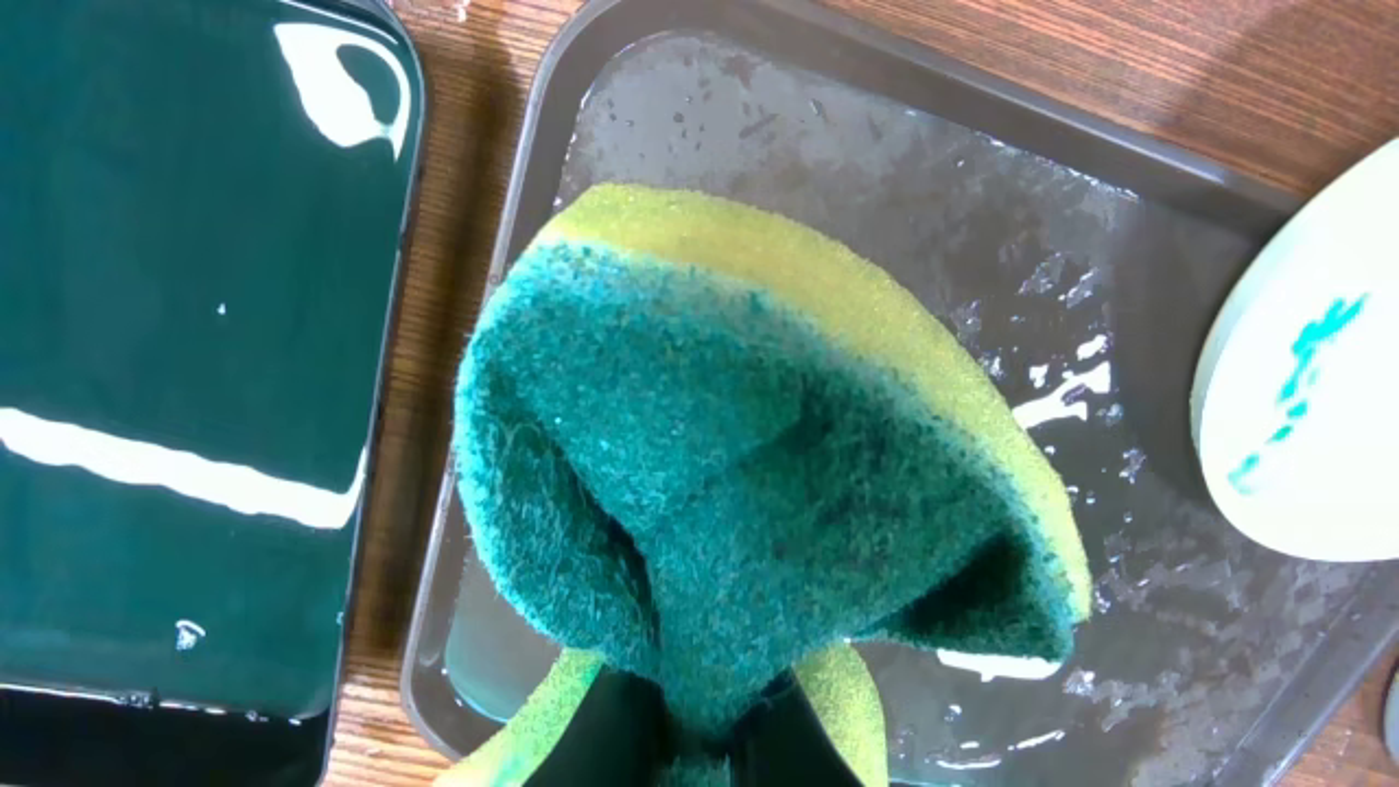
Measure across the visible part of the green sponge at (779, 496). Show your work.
True span ~ 6.6 cm
Endpoints: (492, 302), (1013, 655)
Span in pixels = sqrt((1013 - 492)**2 + (655 - 302)**2) = 629 px
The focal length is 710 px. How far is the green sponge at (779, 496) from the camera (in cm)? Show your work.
Depth = focal length * true span / span in pixels = 710 * 6.6 / 629 = 7.4 cm
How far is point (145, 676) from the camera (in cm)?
26.3
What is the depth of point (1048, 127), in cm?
22.5
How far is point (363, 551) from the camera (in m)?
0.257
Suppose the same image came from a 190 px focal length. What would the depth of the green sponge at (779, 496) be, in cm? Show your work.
Depth = focal length * true span / span in pixels = 190 * 6.6 / 629 = 2.0 cm
